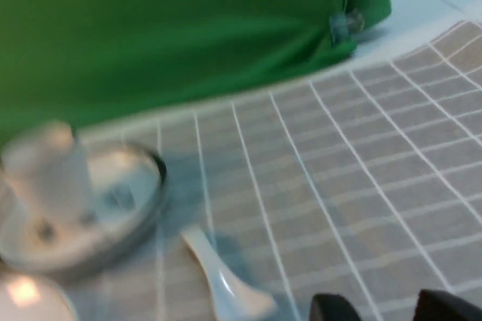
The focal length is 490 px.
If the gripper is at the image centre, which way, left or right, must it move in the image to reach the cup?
left
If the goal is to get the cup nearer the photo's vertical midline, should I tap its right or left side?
left
